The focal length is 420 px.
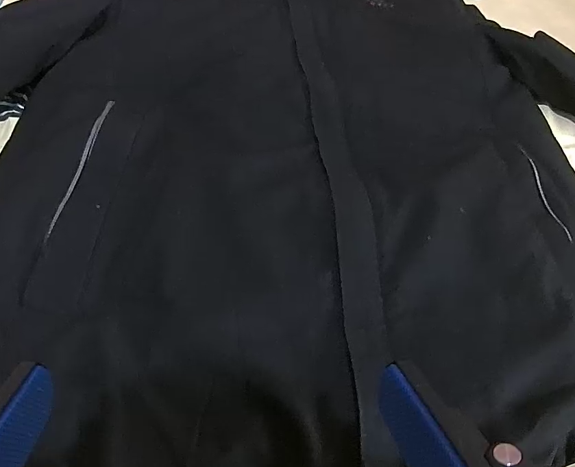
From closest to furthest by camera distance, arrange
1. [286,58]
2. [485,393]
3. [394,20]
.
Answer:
[485,393]
[286,58]
[394,20]

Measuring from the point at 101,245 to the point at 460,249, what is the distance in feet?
0.694

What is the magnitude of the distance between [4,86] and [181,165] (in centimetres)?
20.0

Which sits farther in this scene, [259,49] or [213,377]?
[259,49]

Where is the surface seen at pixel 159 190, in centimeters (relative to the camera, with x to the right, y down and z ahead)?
(-7.6, -2.6, 24.6)

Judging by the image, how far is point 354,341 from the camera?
0.201 metres

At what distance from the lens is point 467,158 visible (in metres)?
0.298

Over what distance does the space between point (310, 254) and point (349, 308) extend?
37 millimetres

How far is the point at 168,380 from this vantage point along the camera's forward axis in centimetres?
18.0

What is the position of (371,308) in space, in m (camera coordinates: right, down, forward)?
(0.044, 0.038, 0.213)

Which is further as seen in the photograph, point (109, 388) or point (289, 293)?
point (289, 293)

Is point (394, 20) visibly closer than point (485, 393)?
No

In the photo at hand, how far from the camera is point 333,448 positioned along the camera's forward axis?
0.166 m

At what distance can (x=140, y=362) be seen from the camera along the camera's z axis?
183mm

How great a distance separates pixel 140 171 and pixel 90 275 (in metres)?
0.078

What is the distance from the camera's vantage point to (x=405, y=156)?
0.286m

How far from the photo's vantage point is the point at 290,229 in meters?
0.236

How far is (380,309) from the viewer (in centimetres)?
21.3

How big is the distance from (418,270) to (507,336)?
0.066m

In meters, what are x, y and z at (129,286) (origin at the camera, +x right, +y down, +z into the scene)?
(-0.081, 0.027, 0.206)

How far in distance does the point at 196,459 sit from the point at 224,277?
9.2 centimetres

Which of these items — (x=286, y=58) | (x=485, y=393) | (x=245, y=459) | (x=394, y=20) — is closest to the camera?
(x=245, y=459)

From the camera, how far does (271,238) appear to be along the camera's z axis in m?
0.231
